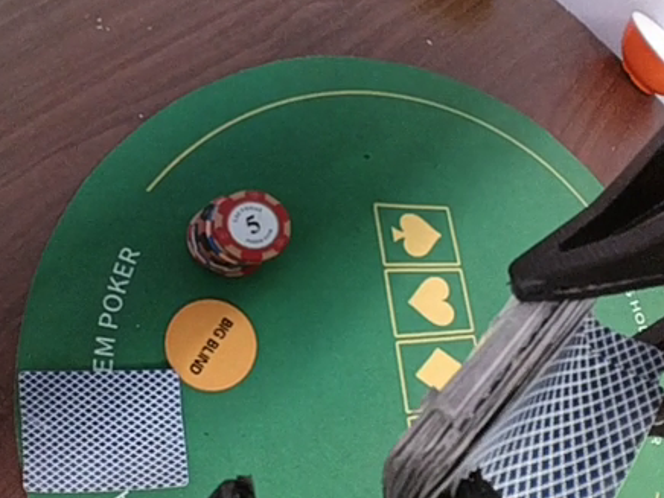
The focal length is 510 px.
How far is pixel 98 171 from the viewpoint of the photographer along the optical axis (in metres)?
0.284

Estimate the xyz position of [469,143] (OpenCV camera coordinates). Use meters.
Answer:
(0.106, -0.081, 0.378)

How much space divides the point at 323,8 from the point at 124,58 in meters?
0.173

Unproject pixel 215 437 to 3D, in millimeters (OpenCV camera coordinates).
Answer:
(-60, 96, 246)

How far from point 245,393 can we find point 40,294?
0.124m

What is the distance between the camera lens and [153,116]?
0.310 m

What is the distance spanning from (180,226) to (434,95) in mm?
226

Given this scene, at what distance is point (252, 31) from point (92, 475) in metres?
0.320

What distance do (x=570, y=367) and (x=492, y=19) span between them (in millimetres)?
449

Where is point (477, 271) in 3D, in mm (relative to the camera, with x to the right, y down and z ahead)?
(97, 15, 333)

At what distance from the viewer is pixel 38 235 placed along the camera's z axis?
261mm

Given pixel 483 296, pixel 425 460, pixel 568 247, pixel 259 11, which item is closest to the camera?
pixel 425 460

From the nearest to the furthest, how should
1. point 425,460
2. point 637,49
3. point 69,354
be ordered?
point 425,460 < point 69,354 < point 637,49

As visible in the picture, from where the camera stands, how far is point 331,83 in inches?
14.29

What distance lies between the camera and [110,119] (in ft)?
0.993

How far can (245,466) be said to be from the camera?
0.244 meters

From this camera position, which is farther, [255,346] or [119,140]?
[119,140]

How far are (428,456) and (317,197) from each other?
24.5cm

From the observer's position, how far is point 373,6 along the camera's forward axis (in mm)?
419

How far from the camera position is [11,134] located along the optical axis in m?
0.278

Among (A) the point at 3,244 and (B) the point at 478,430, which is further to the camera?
(A) the point at 3,244

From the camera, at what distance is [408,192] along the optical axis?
343mm

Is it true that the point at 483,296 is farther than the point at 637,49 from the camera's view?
No
